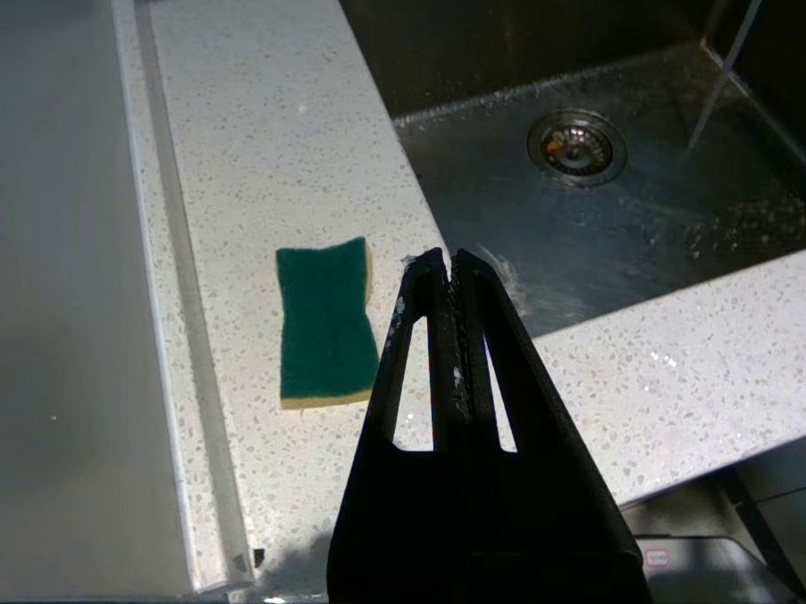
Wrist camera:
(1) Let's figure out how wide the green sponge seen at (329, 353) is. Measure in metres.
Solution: 0.050
